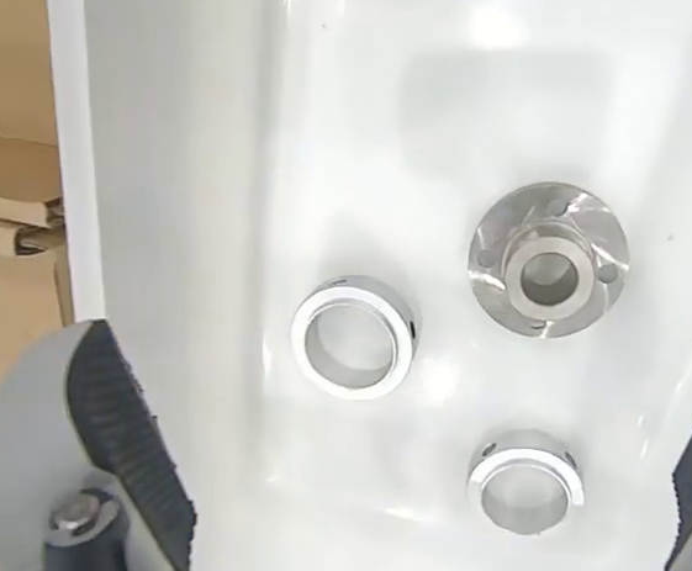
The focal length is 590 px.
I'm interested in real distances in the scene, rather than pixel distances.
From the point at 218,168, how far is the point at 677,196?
166 millimetres

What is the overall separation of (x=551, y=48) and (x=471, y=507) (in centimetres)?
17.7

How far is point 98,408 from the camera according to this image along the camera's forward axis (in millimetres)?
102

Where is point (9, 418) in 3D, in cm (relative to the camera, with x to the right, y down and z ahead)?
(-5.2, 2.1, 9.4)

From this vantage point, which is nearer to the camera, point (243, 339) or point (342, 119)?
point (342, 119)

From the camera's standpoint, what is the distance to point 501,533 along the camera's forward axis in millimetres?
241

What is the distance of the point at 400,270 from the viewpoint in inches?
9.00

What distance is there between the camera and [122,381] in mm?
112

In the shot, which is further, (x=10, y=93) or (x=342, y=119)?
(x=10, y=93)

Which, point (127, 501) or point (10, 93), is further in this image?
point (10, 93)

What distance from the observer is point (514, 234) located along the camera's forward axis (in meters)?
0.20

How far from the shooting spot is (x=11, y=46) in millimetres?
245

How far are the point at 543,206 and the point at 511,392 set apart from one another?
78 millimetres

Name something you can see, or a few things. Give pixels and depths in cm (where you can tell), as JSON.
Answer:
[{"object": "flanged hub", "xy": [551, 273], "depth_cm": 19.4}, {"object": "wide ring", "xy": [355, 337]}, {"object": "smaller ring", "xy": [526, 485]}]

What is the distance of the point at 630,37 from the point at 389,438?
177 mm

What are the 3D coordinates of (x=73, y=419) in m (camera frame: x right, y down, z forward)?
(-0.042, 0.021, 0.093)

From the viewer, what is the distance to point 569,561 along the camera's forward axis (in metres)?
0.25

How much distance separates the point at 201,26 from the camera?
219 millimetres
